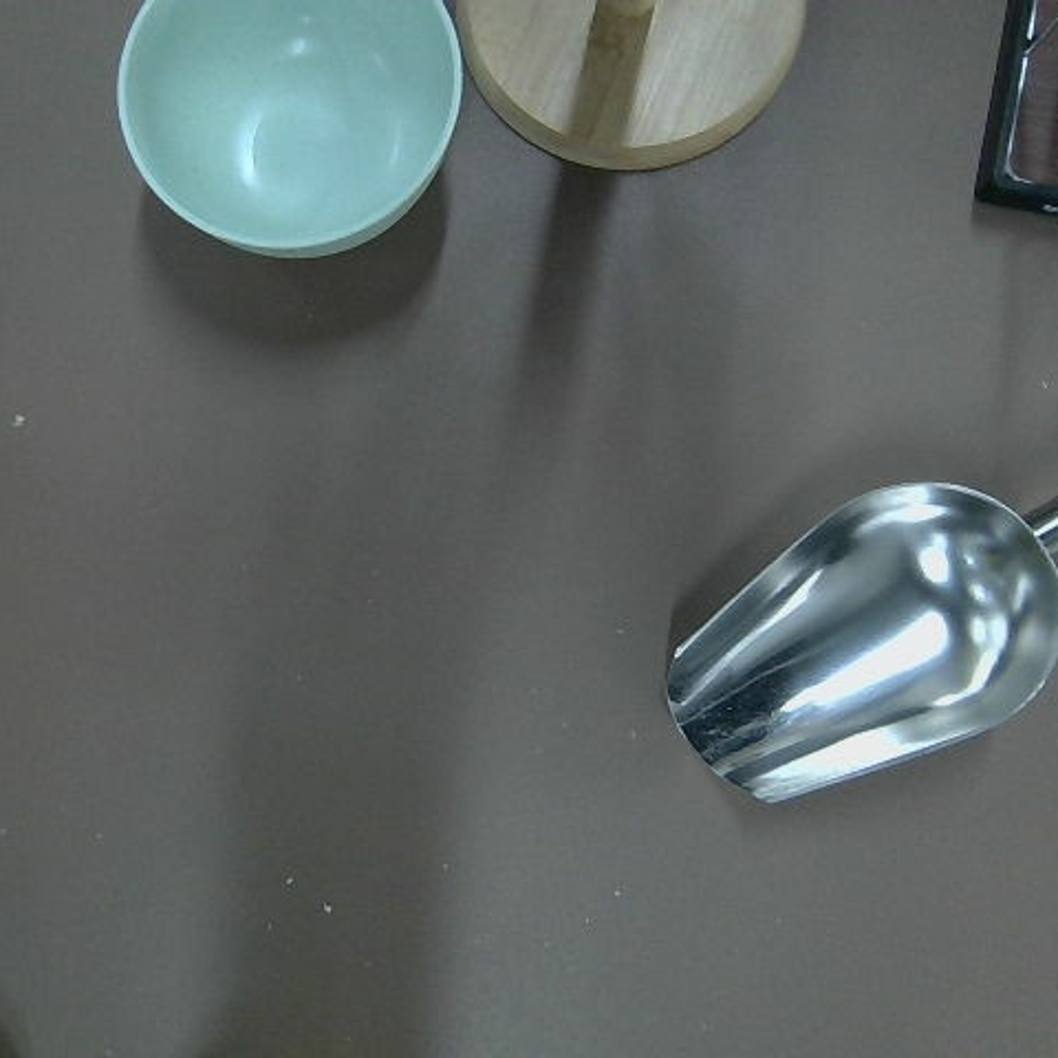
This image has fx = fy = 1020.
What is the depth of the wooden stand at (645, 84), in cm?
43.6
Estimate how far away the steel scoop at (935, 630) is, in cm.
37.9
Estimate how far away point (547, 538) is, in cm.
42.8
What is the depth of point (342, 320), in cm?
44.3
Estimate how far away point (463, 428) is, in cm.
43.5
